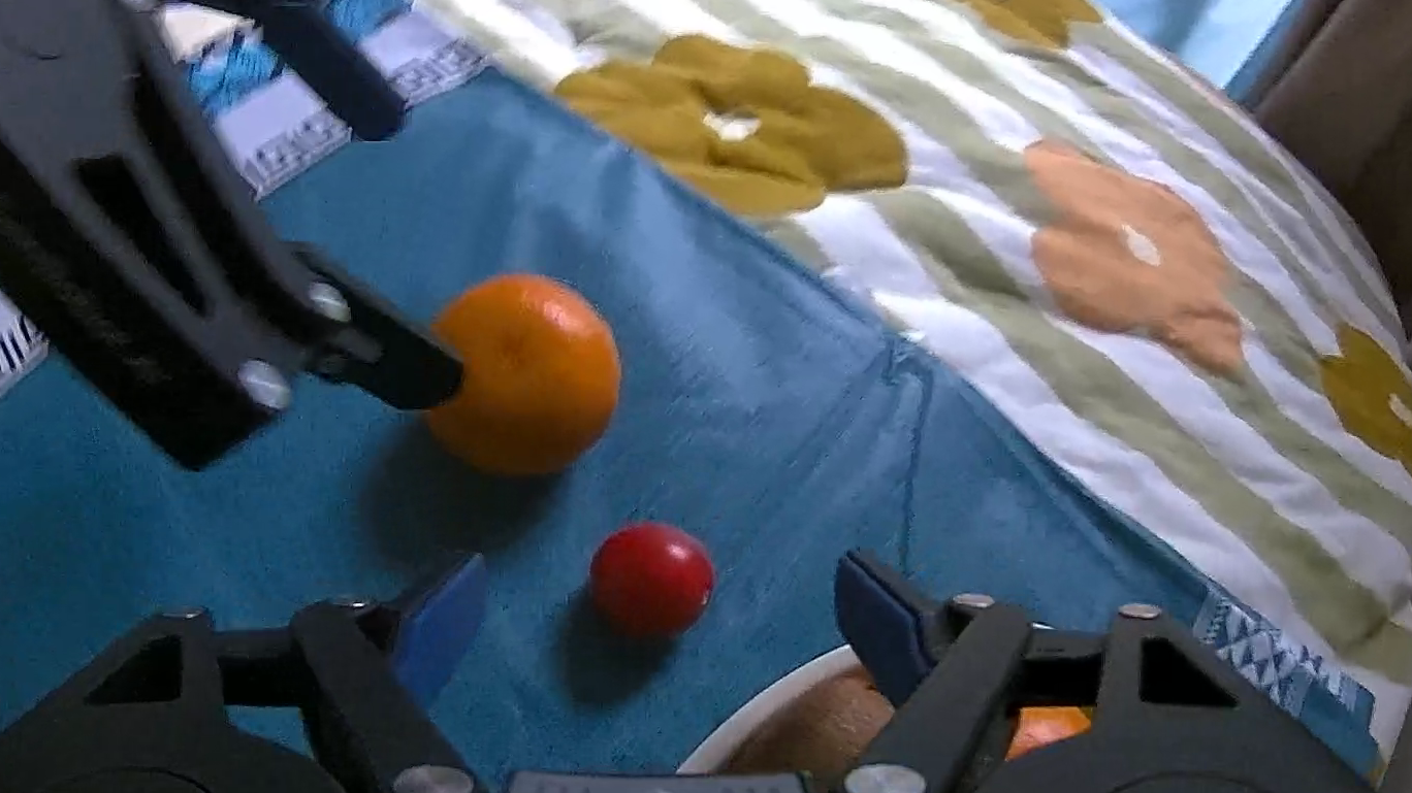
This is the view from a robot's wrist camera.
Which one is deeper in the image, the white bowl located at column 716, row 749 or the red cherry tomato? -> the red cherry tomato
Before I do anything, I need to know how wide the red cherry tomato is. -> 0.033 meters
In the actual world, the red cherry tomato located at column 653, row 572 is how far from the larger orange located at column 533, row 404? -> 0.054 meters
